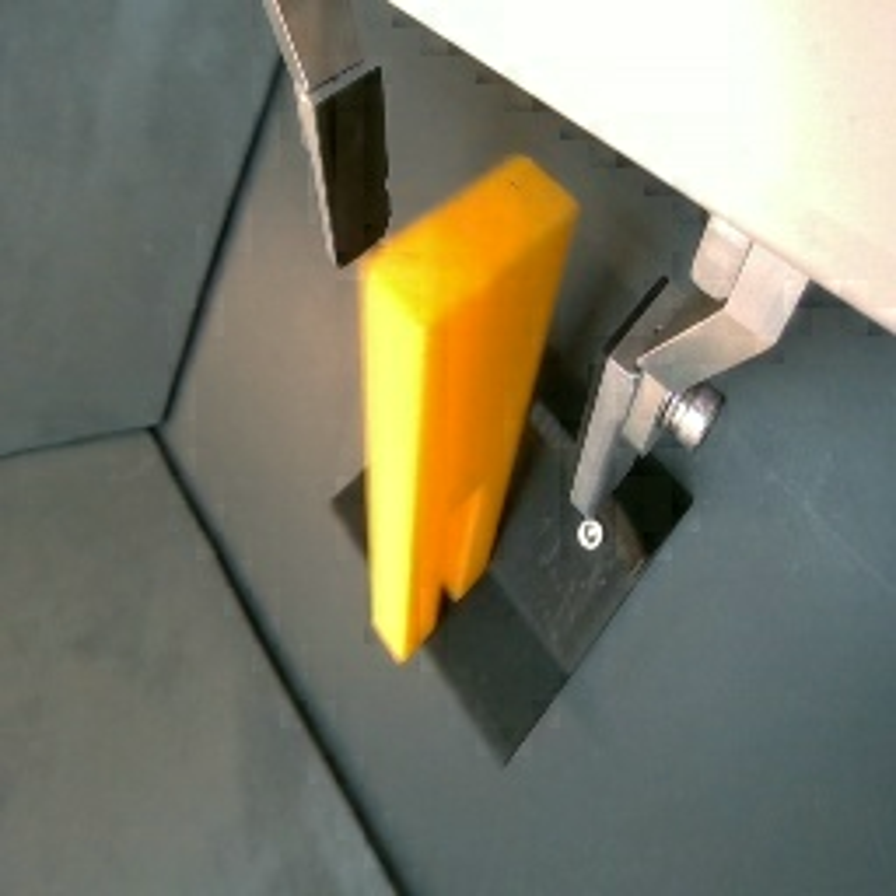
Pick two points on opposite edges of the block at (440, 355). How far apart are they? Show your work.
Real span ≈ 14.5 cm
Edge pixels: (374, 621), (485, 176)
Span in the image = √((485 - 374)² + (621 - 176)²) = 459 px
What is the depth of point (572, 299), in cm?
22.9
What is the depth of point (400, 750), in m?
0.299
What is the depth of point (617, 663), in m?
0.229
